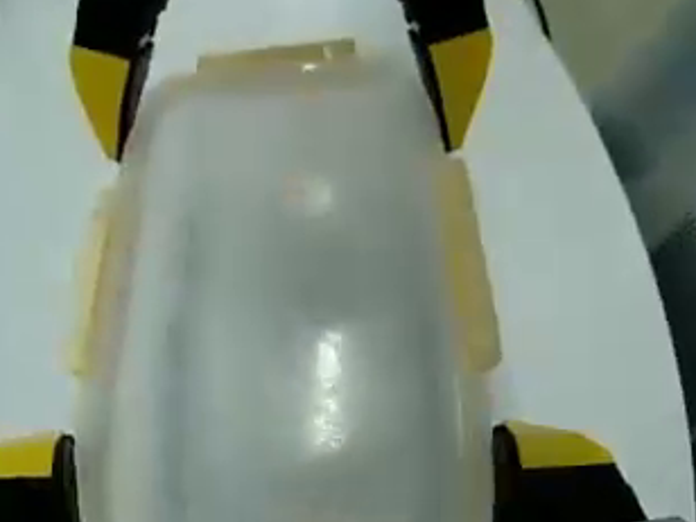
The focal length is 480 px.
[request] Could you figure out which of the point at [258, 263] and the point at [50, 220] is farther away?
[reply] The point at [50, 220].
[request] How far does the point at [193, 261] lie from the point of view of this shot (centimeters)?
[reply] 17.6 centimetres.
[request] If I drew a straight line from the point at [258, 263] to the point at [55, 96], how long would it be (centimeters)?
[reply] 21.3 centimetres.
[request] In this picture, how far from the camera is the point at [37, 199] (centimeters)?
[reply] 22.7 centimetres.
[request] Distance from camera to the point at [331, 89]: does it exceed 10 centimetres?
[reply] Yes.
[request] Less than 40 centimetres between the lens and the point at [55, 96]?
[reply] Yes.
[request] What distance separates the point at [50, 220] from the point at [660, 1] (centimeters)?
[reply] 240.0 centimetres.
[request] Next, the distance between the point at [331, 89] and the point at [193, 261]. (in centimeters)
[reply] 9.3 centimetres.
